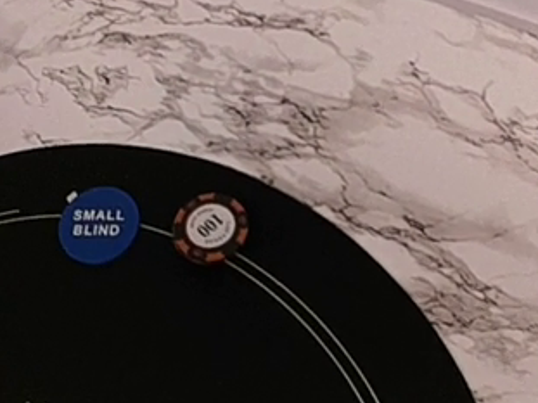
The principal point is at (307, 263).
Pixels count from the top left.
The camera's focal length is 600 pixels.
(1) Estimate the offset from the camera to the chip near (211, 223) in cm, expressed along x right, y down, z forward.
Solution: [-5.0, -2.1, 31.3]
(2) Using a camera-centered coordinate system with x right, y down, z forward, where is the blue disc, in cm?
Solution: [-11.7, -2.5, 32.5]
